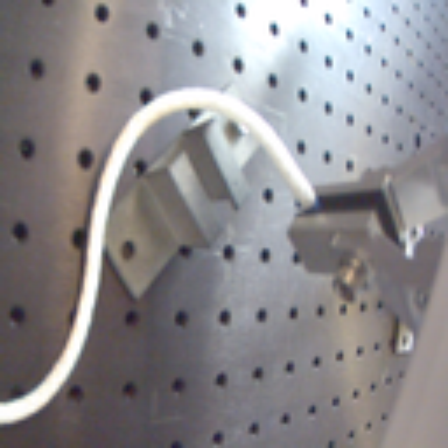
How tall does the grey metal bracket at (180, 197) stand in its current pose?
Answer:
Approx. 28 millimeters
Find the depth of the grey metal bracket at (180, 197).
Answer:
Approx. 138 millimeters
